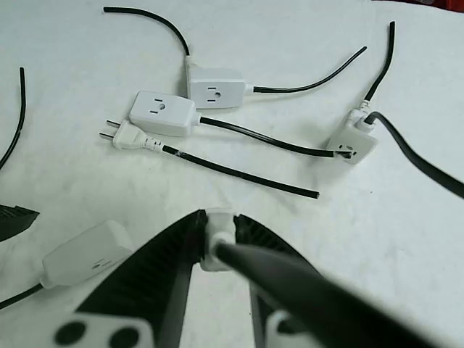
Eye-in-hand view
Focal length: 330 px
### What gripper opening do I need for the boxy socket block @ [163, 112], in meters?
0.033 meters.

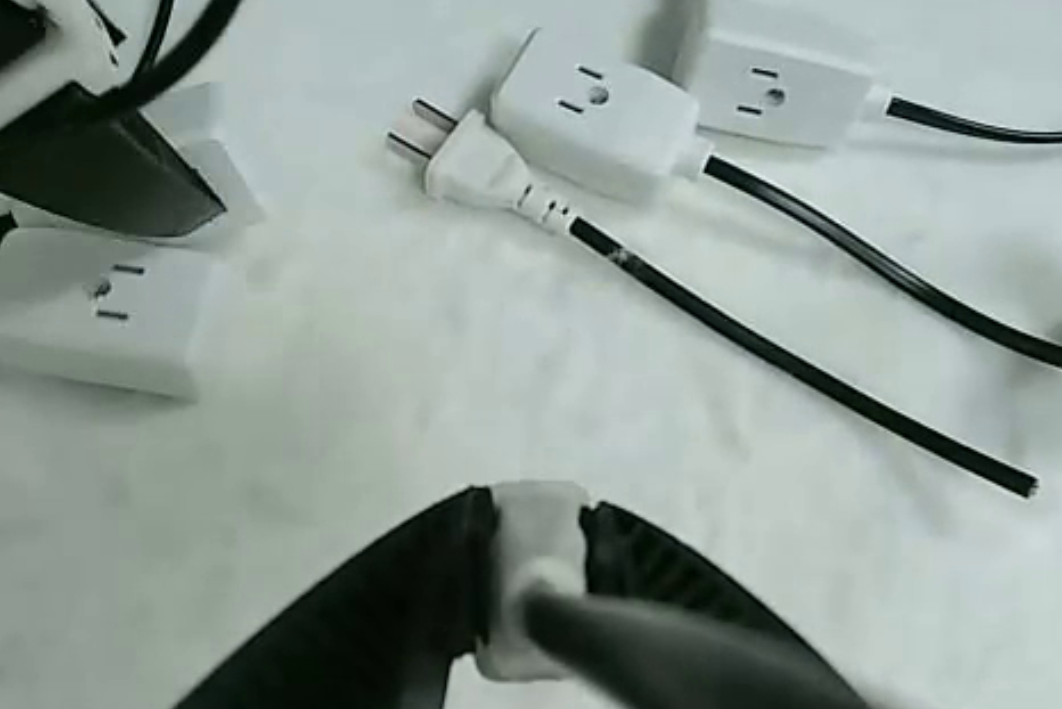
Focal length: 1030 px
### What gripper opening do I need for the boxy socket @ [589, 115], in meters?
0.032 meters.

